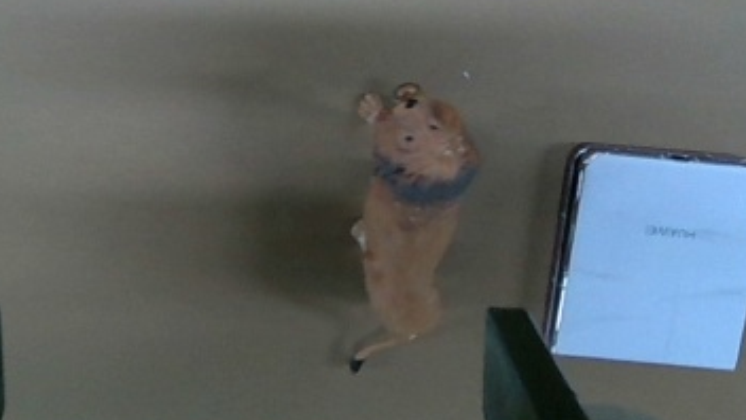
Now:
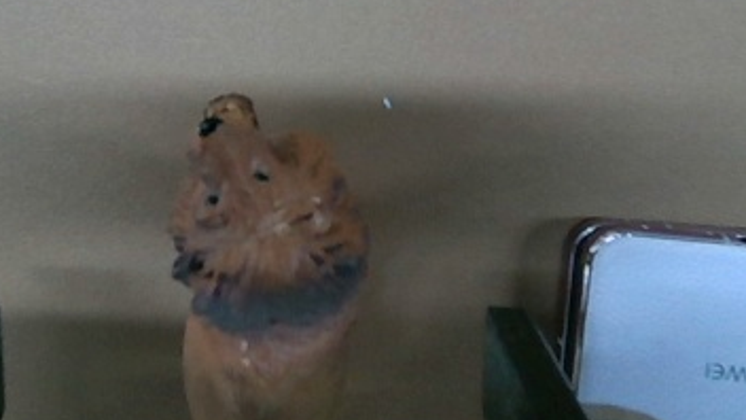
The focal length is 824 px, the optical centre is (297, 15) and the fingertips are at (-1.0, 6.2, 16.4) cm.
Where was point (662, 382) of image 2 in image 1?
[620, 237]
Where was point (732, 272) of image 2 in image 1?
[664, 175]
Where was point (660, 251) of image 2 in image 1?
[624, 163]
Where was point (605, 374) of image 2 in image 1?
[588, 233]
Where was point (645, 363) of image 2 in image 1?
[612, 226]
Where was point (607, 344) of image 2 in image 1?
[590, 215]
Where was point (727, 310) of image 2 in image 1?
[660, 196]
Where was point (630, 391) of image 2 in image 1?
[602, 242]
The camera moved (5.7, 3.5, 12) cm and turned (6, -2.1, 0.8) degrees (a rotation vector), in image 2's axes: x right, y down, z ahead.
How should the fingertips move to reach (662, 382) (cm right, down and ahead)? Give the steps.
Match in image 1: (620, 237)
Lens distortion: small
With the camera's turn undone = (620, 237) rotated by (-6, 2.1, -0.8) degrees = (671, 332)
Parallax in y = 332 - 382 = -50 px
Pixels from centre = 332 - 15 = 317 px
Depth = (focal length × move down - pixels from centre × move ahead) / parallax = (824 × 3.5 - 317 × 12) / (-50) = (2884 - 3804) / (-50) = -920 / (-50) = 18.4 cm
Right of the camera = (x - centre x) × depth / focal length = (662 - 297) × 18.4 / 824 = 8.2 cm
Down from the camera = (y - centre y) × depth / focal length = (382 - 15) × 18.4 / 824 = 8.2 cm
Offset = (right, down, depth) - fingertips = (8.2, 8.2, 18.4) - (-1.0, 6.2, 16.4) = (9.2, 2.0, 2.0) cm
Between the fingers? no
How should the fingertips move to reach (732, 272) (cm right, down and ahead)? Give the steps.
Match in image 1: (664, 175)
Lens distortion: small, but the parallax is too slight for a reliable depth
Depth ≈ 18.4 cm
Right of the camera = (x - centre x) × depth / focal length = (732 - 297) × 18.4 / 824 = 9.7 cm
Down from the camera = (y - centre y) × depth / focal length = (272 - 15) × 18.4 / 824 = 5.7 cm
Offset = (right, down, depth) - fingertips = (9.7, 5.7, 18.4) - (-1.0, 6.2, 16.4) = (10.7, -0.5, 2.0) cm
Between the fingers? no
